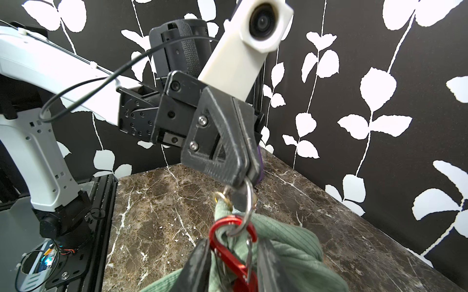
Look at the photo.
The depth of the red carabiner at [223, 253] is 0.08 m.
